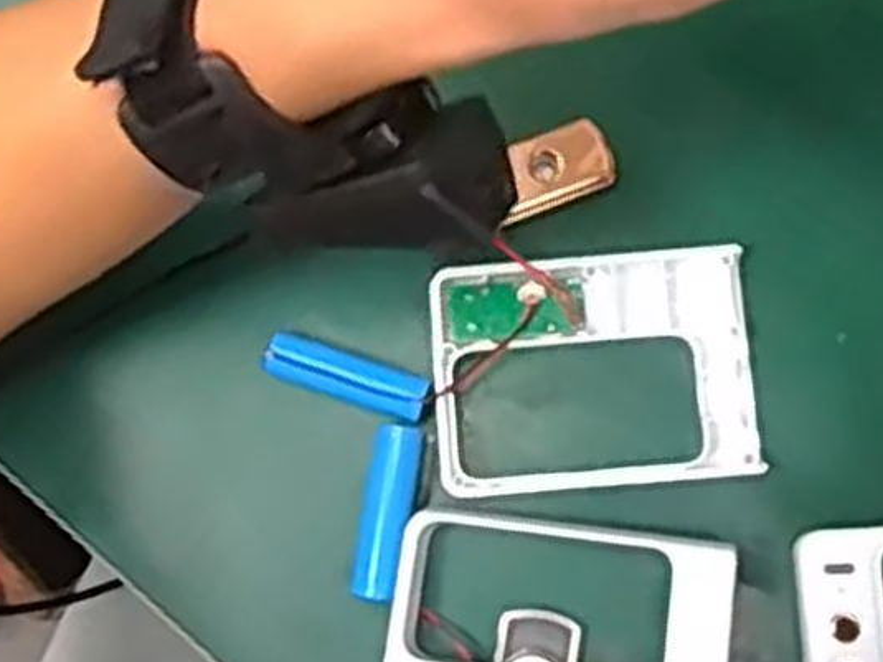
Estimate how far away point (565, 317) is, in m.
0.379
